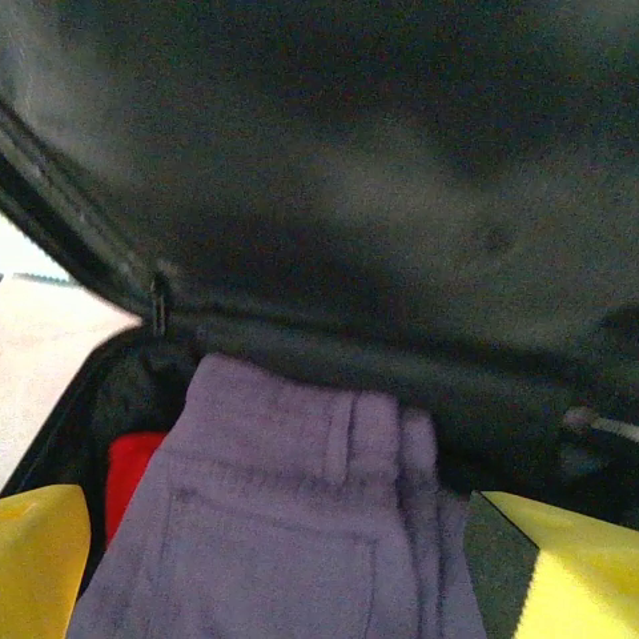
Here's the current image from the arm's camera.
Which side of the image would the purple cloth at column 285, row 506 move toward on its way to the suitcase at column 427, row 203, the left or the right?
right
If the goal is to widen the gap to the suitcase at column 427, row 203, should the gripper travel up or down in the image?
down
Does pushing the gripper 0.06 m ahead make its fingertips undershoot the suitcase at column 427, row 203?
yes
With the purple cloth at column 285, row 506 as the destination, does the suitcase at column 427, row 203 travel closer to the camera or farther from the camera?
farther
